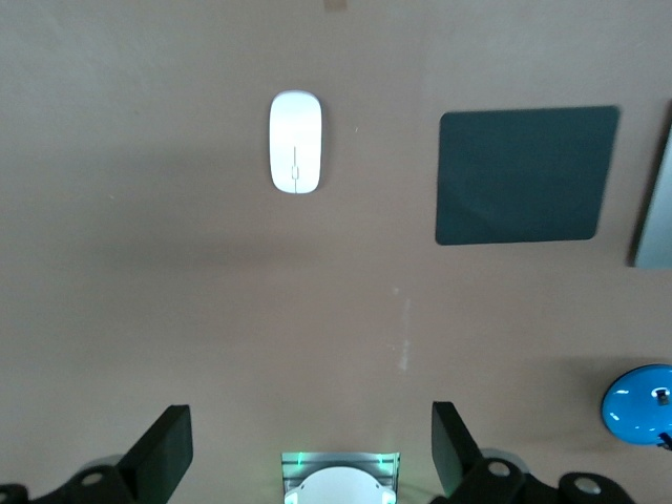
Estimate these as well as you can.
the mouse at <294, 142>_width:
5.9 cm
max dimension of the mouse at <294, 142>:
11.3 cm
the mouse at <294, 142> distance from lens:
45.7 cm
